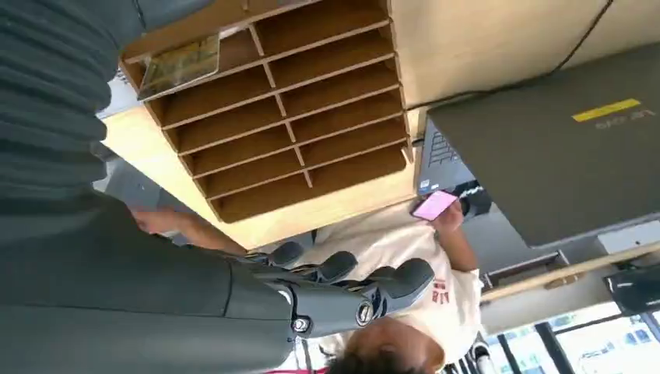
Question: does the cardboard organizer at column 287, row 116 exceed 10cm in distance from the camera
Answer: Yes

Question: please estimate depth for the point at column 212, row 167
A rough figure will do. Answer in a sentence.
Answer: The point at column 212, row 167 has a depth from the camera of 31cm.

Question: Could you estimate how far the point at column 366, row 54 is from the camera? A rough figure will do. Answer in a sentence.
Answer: The distance between the lens and the point at column 366, row 54 is 27cm.

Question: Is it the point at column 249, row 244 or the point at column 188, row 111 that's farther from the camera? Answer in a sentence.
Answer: Ranking the point at column 249, row 244 and the point at column 188, row 111 by depth, the farther comes out as the point at column 249, row 244.

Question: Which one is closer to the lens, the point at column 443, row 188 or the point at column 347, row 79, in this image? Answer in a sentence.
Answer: Depth-wise, of the point at column 443, row 188 and the point at column 347, row 79, the nearer is the point at column 347, row 79.

